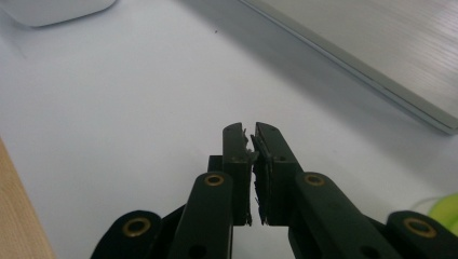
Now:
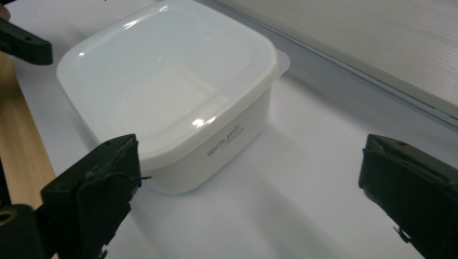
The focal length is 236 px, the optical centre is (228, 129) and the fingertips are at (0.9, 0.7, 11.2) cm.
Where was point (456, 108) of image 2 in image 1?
[392, 82]
